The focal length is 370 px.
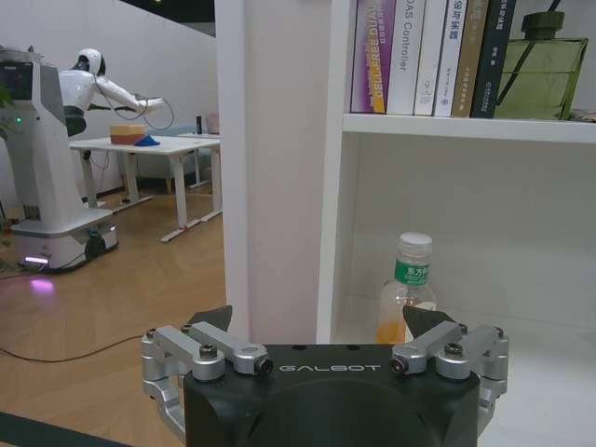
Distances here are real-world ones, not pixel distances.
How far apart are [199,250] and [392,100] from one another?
2515 millimetres

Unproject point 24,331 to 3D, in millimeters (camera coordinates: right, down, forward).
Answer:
(-1350, 512, 1781)

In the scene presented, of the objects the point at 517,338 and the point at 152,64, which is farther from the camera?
the point at 152,64

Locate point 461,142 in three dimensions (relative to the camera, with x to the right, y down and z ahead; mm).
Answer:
(263, -139, 590)

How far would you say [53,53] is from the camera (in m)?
3.075

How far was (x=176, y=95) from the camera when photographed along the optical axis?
4402mm

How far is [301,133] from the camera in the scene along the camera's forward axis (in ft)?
2.169

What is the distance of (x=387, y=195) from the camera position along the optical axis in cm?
64.5

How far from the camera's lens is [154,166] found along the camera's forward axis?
422.7cm

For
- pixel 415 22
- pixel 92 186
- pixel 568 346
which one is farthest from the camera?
pixel 92 186

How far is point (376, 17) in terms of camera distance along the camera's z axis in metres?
0.405

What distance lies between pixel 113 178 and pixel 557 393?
420.3 cm

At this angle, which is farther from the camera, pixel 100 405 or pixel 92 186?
pixel 92 186

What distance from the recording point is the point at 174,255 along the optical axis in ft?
8.786

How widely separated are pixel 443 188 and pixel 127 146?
2771 millimetres

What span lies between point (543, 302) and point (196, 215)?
323.8cm

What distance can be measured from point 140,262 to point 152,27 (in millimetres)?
2900

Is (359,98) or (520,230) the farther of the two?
(520,230)

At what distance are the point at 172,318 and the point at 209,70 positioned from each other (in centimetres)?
400.7

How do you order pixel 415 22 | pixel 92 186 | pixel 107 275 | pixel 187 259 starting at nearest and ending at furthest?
pixel 415 22 → pixel 107 275 → pixel 187 259 → pixel 92 186

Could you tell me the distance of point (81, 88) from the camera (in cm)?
240.4

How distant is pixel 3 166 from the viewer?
9.335 feet

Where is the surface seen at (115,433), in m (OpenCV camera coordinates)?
(-0.642, 0.717, 1.263)
